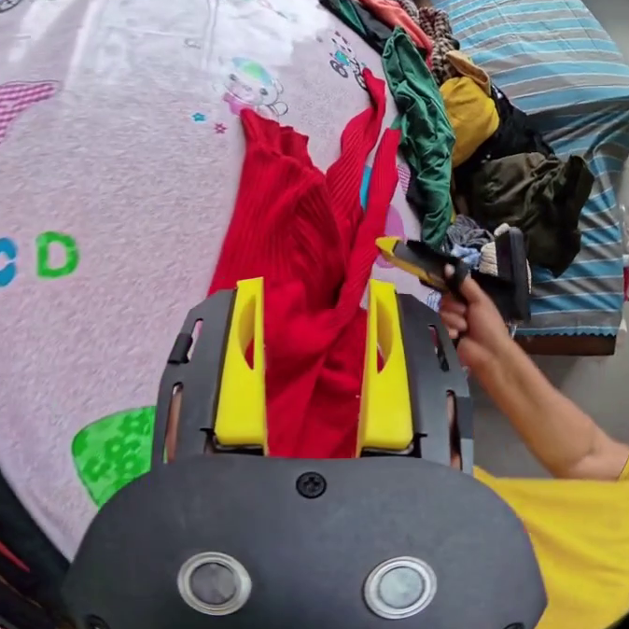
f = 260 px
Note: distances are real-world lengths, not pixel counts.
As the crow flies, pixel (188,80) to pixel (258,159) is 6.4 inches.
In this image, the depth of pixel (440,79) is roughly 23.5 inches.
In this image, the depth of pixel (188,80) is roughly 9.7 inches.
Looking through the camera, pixel (212,222) is about 11.4 inches away.
Taking pixel (281,60) as the reference, pixel (447,166) is farther away by 10.1 inches.
Straight-line distance, pixel (281,60) to pixel (440,79): 24.9 inches.
The estimated depth of pixel (212,177) from the camera is 11.2 inches.
The depth at pixel (258,159) is 12.3 inches.
